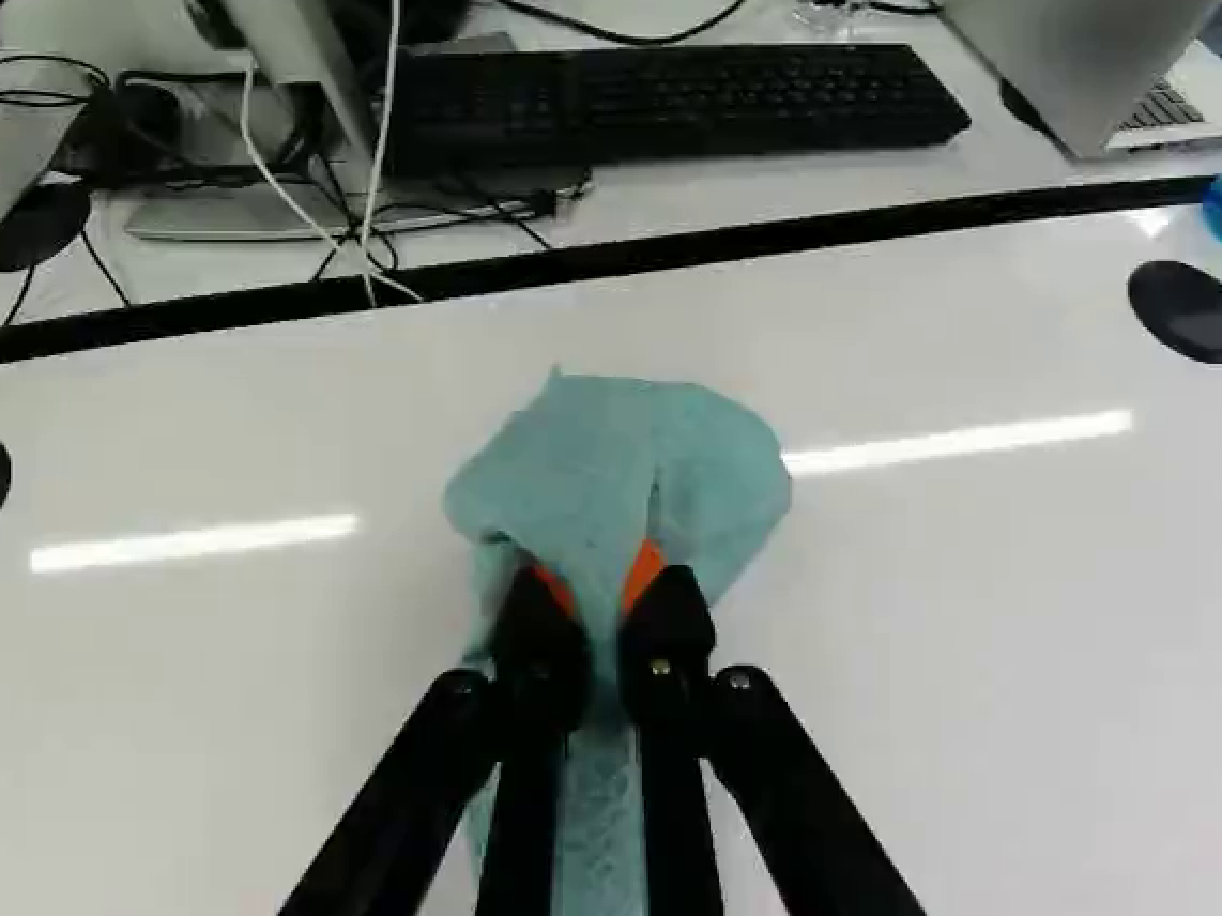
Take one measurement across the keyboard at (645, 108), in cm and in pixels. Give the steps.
Actual size ≈ 42.8 cm
Opposite edges: (393, 115), (954, 100)
Size in the image = √((954 − 393)² + (115 − 100)²) = 561 px
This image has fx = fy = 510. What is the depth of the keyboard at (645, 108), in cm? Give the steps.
Distance from the camera = focal length × actual size ÷ size in the image = 510 × 42.8 ÷ 561 = 38.9 cm
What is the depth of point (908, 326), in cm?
34.3
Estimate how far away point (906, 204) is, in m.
0.382
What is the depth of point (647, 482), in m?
0.142
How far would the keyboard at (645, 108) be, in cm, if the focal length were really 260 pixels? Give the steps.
Distance from the camera = focal length × actual size ÷ size in the image = 260 × 42.8 ÷ 561 = 19.8 cm
